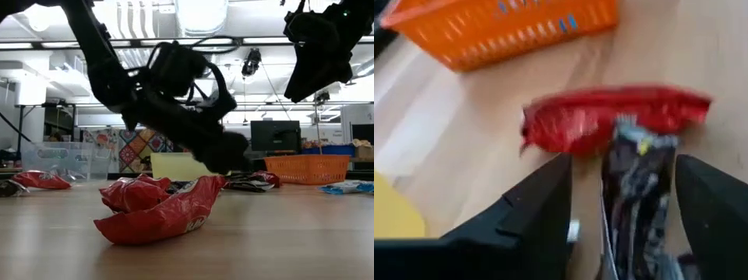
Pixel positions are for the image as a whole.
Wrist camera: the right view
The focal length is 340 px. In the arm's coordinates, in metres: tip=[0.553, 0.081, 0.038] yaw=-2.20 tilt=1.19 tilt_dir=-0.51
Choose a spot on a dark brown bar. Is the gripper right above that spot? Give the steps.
Dark brown bar: pixel (634, 195)
Spot straight below the gripper: (636, 196)
Offset right in the image: about -0.001 m
Offset up in the image: about 0.001 m
Image right, in the arm's axes = (cos(yaw), sin(yaw)) = (cos(-2.20), sin(-2.20)) = (-0.589, -0.808)
Image up, in the arm's axes = (-sin(yaw), cos(yaw)) = (0.808, -0.589)
Move = offset right * image right + offset up * image up = -0.001 * (-0.589, -0.808) + 0.001 * (0.808, -0.589) = (0.001, 0.000) m
New position = tip + move = (0.553, 0.081) + (0.001, 0.000) = (0.554, 0.081) m
Length of the move = sqrt(0.001^2 + 0.000^2) = 0.001 m
Lined up (within 0.02 m)? 0.001 < 0.02, so yes
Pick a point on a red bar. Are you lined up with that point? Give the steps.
Red bar: pixel (612, 116)
Spot straight below the gripper: (636, 196)
Offset right in the image: about -0.006 m
Offset up in the image: about 0.039 m
Image right, in the arm's axes = (cos(yaw), sin(yaw)) = (cos(-2.20), sin(-2.20)) = (-0.589, -0.808)
Image up, in the arm's axes = (-sin(yaw), cos(yaw)) = (0.808, -0.589)
Move = offset right * image right + offset up * image up = -0.006 * (-0.589, -0.808) + 0.039 * (0.808, -0.589) = (0.035, -0.018) m
New position = tip + move = (0.553, 0.081) + (0.035, -0.018) = (0.588, 0.063) m
Length of the move = sqrt(0.035^2 + (-0.018)^2) = 0.039 m
Lined up (within 0.02 m)? 0.039 >= 0.02, so no
